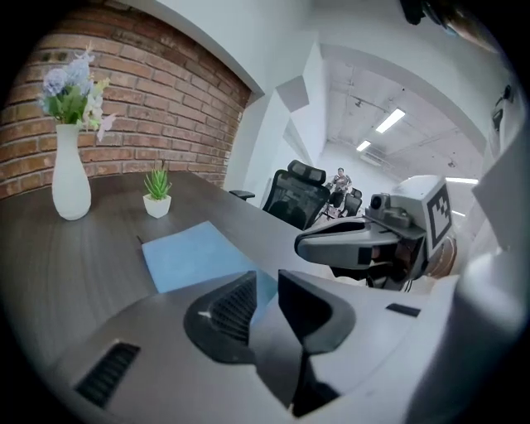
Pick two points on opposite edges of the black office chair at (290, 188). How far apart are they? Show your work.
Physical span: about 50.2 cm
Edge pixels: (273, 180), (323, 205)
Apparent span = sqrt((323 - 273)^2 + (205 - 180)^2) = 56 px
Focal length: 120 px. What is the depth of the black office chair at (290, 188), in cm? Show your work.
Depth = focal length * physical span / apparent span = 120 * 50.2 / 56 = 107.6 cm
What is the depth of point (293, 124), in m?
1.325
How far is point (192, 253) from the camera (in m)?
0.204
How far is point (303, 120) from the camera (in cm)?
152.2
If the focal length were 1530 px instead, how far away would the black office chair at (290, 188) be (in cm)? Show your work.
Depth = focal length * physical span / apparent span = 1530 * 50.2 / 56 = 1371.5 cm
